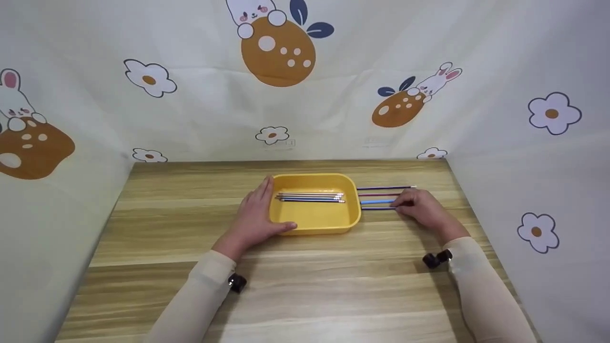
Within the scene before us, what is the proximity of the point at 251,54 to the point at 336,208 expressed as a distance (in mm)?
442

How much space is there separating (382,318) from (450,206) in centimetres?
38.2

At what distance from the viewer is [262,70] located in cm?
46.3

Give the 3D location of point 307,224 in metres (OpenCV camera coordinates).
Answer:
(-0.004, 0.145, 0.657)

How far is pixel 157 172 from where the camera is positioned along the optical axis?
2.419 feet

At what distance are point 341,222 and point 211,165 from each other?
1.432 ft

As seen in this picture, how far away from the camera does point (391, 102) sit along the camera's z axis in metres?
0.594

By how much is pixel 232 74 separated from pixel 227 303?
48.1 cm

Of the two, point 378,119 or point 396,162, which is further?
point 396,162

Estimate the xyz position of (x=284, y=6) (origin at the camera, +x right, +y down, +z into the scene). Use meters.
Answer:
(-0.037, -0.242, 0.369)

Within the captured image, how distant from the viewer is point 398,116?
636 mm

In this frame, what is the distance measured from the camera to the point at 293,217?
26.45 inches

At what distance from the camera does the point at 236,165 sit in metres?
0.783

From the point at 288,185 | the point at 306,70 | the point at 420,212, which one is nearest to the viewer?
the point at 306,70

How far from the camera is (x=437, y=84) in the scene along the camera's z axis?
0.564 metres

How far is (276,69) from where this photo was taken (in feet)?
1.503

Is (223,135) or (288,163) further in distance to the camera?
(288,163)

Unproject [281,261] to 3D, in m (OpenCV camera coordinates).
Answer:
(-0.068, 0.221, 0.603)

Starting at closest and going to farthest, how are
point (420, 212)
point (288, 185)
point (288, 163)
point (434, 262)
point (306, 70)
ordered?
point (306, 70)
point (434, 262)
point (420, 212)
point (288, 185)
point (288, 163)

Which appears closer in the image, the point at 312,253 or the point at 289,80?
the point at 289,80

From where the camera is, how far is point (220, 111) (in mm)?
566

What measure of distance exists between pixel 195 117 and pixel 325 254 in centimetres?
45.5

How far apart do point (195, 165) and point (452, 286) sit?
76.8cm
